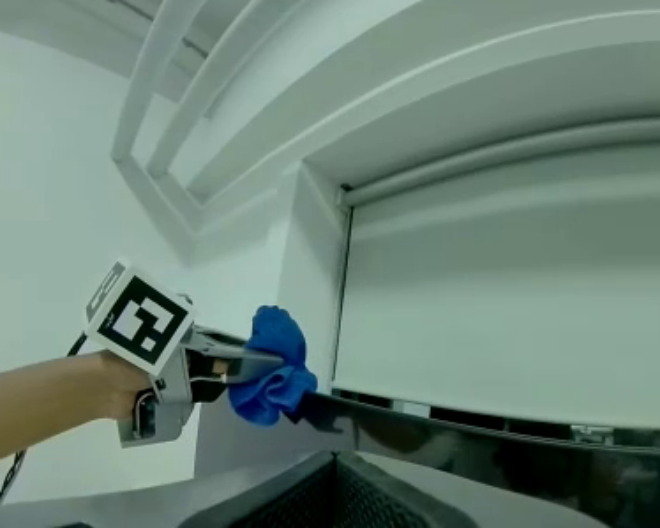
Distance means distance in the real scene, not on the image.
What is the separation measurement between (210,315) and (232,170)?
63.3cm

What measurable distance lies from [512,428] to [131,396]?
58.6 cm

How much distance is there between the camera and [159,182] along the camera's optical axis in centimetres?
125.0

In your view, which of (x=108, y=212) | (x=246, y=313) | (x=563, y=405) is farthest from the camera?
(x=108, y=212)

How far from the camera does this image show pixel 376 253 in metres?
0.76

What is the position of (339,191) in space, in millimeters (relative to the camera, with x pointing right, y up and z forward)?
(31, 236, 879)

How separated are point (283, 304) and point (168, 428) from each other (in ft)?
1.54

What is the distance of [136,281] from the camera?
179 mm

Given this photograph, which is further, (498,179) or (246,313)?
(246,313)

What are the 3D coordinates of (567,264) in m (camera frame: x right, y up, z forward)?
(0.453, 0.023, 0.418)

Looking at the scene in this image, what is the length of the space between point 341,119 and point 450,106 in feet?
0.98

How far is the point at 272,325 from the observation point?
0.942 ft

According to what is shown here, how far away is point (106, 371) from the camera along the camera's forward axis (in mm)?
175

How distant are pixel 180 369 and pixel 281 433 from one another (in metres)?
0.13

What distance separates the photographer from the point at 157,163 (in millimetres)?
1159

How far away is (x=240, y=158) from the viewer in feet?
3.53

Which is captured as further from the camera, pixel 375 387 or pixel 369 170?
pixel 369 170

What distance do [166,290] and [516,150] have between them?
0.71 m

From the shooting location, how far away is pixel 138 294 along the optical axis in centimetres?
17.9

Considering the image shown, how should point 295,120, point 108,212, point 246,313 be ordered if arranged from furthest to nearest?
point 108,212 → point 295,120 → point 246,313

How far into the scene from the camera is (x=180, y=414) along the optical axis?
203 mm

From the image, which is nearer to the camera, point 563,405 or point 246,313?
point 563,405

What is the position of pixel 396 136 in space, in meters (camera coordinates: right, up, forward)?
(0.162, 0.324, 0.660)
